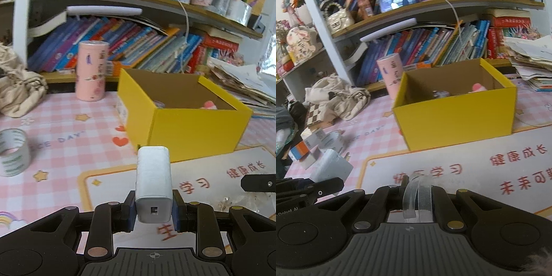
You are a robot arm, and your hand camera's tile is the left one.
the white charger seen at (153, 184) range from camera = 4.9 in.
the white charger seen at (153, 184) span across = 0.9 in.
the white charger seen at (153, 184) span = 2.3 in.
